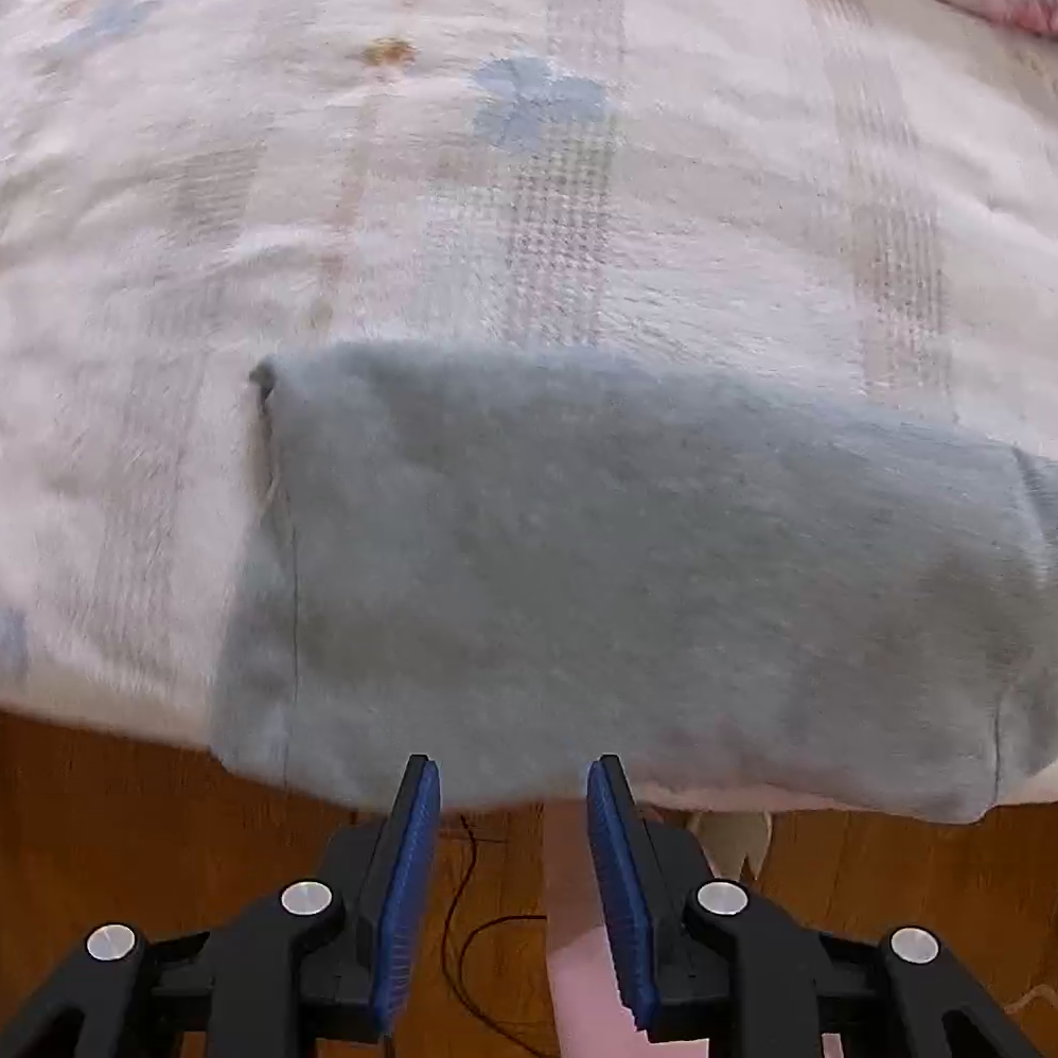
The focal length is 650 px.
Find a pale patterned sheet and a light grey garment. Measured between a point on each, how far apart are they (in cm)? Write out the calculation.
Pale patterned sheet: at (183, 157), depth ≈ 29.9 cm
Light grey garment: at (513, 568), depth ≈ 29.0 cm
Difference in the image plane ≈ 34.2 cm
Depth difference = 29.9 − 29.0 = 0.9 cm
Total distance = √(difference in the image plane² + depth difference²) = √(34.2² + 0.9²) = 34.2 cm
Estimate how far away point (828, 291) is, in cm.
29.2
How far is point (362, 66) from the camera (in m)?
0.298
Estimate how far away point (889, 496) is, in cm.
28.9
